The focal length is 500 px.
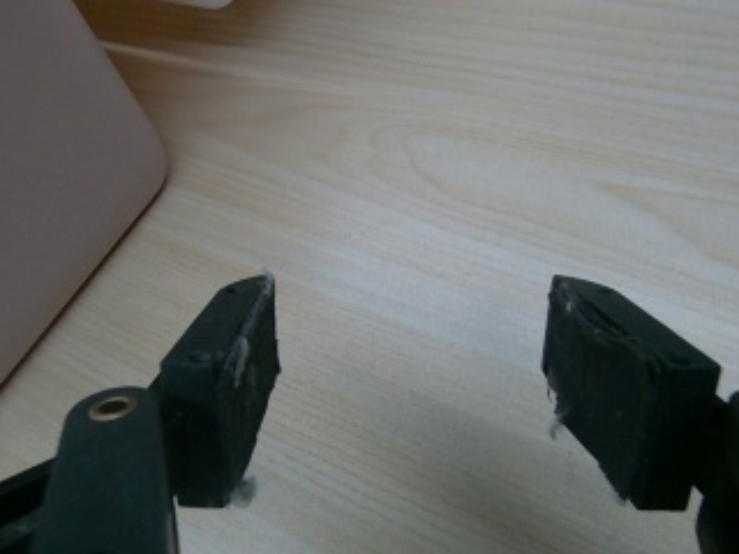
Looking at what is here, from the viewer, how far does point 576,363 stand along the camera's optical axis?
87mm

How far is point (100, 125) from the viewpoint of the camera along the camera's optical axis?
0.514 feet

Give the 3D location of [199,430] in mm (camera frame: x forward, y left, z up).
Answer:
(69, 24, -21)

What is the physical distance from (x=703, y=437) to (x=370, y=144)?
14.7cm

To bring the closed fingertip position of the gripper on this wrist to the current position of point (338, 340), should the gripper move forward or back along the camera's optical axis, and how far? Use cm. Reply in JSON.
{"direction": "forward", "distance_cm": 3.8}

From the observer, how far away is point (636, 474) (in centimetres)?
7.2

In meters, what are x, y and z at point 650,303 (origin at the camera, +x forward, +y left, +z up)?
(0.142, -0.079, -0.007)

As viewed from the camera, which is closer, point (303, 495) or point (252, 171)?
point (303, 495)

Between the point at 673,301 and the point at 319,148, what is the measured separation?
0.422ft

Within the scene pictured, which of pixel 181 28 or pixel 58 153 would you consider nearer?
pixel 58 153

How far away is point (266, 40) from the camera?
23.2 centimetres

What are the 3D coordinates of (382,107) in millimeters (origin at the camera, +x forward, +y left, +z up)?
(198, -5, 67)

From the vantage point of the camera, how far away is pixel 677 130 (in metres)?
0.171

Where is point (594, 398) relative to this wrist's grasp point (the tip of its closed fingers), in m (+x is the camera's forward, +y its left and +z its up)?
(-0.031, -0.028, -0.013)

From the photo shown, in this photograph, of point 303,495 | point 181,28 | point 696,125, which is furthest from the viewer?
point 181,28

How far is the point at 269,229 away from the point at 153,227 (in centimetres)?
4.5

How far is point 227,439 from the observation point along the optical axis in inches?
2.78

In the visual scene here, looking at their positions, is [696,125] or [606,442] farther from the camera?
[696,125]

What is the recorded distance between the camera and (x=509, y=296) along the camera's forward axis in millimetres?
149

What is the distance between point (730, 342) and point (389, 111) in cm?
13.6

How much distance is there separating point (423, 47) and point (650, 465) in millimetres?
189

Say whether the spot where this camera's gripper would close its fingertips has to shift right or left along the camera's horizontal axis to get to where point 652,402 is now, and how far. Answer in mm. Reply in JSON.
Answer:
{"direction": "right", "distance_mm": 30}

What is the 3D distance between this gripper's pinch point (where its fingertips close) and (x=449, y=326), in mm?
39

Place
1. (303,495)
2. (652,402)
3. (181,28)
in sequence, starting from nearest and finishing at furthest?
(652,402)
(303,495)
(181,28)

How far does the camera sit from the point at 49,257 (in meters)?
0.156

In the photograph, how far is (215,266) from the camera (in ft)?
0.560

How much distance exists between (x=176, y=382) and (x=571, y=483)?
0.326 ft
